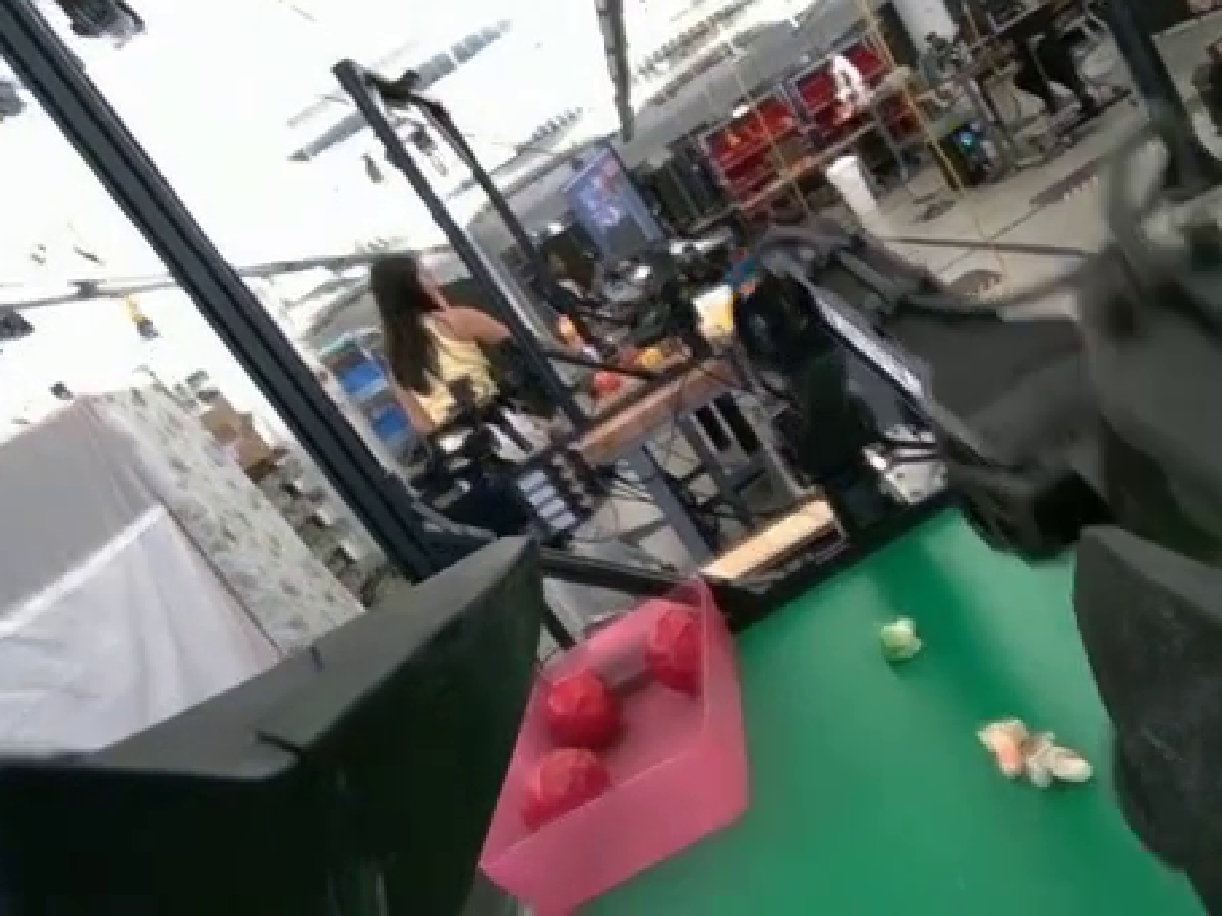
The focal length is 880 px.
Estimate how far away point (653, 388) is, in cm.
240.4
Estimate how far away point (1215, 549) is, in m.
0.191
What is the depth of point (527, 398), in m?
2.660
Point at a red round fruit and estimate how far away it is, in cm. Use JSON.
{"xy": [570, 777], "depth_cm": 63.1}
